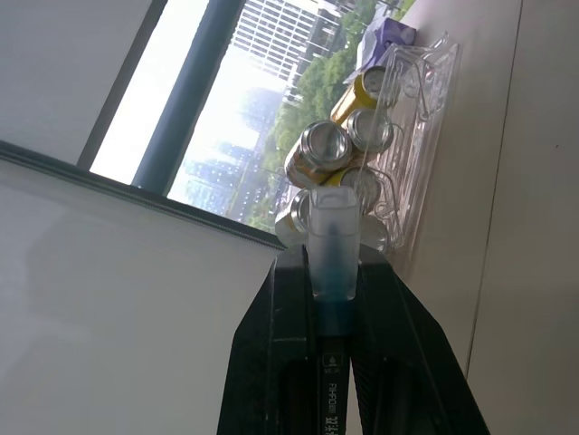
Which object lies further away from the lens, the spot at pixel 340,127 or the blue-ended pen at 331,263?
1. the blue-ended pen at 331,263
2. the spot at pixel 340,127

2.

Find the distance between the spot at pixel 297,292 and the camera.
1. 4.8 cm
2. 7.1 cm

2.

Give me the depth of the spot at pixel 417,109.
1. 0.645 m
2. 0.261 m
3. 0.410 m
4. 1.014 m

3.

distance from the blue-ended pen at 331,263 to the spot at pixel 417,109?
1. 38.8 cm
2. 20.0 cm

1.

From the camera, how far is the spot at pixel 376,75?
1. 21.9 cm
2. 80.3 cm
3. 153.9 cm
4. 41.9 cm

4.

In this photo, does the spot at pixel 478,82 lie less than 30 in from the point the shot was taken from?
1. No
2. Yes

2.

